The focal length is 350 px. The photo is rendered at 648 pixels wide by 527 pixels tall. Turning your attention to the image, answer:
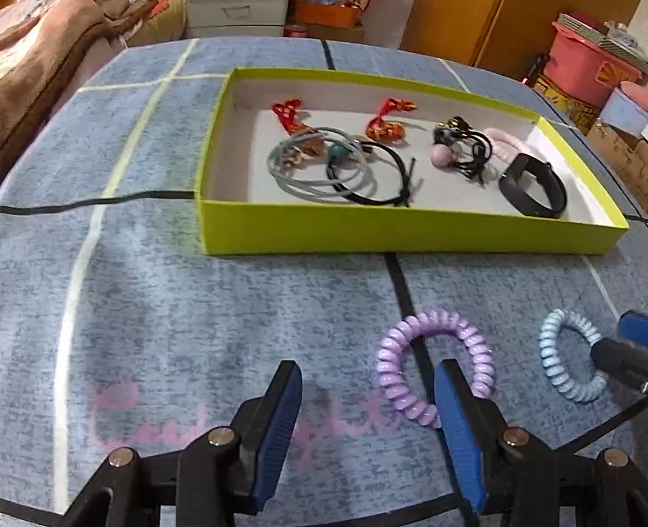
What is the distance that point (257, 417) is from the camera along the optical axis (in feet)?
0.280

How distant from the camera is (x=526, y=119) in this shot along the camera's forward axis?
27.1cm

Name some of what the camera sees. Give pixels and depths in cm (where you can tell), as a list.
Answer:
- purple tie (433, 367)
- tray (411, 229): 15.8 cm

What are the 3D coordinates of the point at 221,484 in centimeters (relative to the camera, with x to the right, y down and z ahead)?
(-2.3, 4.6, 6.2)

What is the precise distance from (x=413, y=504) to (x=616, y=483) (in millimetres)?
75

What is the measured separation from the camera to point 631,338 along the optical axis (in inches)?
5.79

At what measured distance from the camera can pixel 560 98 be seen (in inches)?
32.62

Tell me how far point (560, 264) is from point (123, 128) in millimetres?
319

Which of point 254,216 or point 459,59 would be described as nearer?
point 254,216

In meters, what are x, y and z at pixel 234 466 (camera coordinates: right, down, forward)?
(-0.022, 0.046, 0.070)

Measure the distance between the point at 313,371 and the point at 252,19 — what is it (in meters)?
1.354

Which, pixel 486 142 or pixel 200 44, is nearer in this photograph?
pixel 486 142

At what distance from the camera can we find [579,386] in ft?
0.450

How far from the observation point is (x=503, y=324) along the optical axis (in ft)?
0.515

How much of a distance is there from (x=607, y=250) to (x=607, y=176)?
163 mm

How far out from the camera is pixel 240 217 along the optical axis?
14.1 centimetres

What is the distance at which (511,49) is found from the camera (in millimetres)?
861

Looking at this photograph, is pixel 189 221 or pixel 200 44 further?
pixel 200 44
